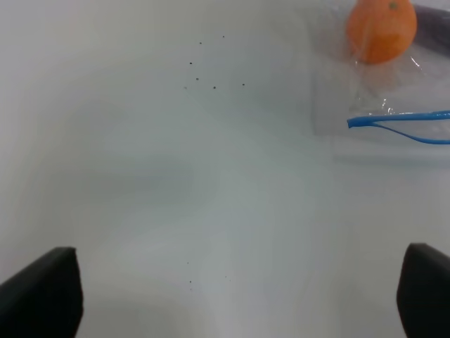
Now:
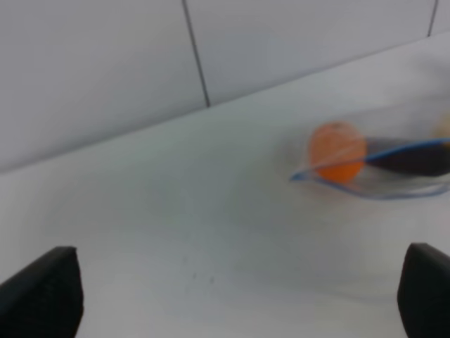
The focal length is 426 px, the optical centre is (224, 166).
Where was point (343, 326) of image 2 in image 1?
[331, 145]
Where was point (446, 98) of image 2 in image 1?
out of view
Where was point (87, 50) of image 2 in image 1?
out of view
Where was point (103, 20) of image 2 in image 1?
out of view
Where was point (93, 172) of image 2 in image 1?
out of view
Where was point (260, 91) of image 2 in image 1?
out of view
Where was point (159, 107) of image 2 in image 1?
out of view
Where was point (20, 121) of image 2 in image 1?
out of view
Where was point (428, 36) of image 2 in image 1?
out of view
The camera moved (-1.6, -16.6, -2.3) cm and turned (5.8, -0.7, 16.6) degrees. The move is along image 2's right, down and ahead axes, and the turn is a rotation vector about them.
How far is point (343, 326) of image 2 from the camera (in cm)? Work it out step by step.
Match in image 1: (331, 145)
Lens distortion: small
Corrected for the turn = (331, 145) rotated by (-5.8, 0.7, -16.6) degrees = (332, 157)
Shift in y = 157 - 326 = -169 px
Pixels from centre = 157 - 166 = -9 px
Depth = (focal length · move down - pixels from centre · move ahead) / shift = (426 · (-16.6) - (-9) · (-2.3)) / (-169) = (-7071.6 - 20.7) / (-169) = -7092.3 / (-169) = 42.0 cm
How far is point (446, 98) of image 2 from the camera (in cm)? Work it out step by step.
Match in image 1: out of view, so can't triangulate
Depth ≈ 60.3 cm
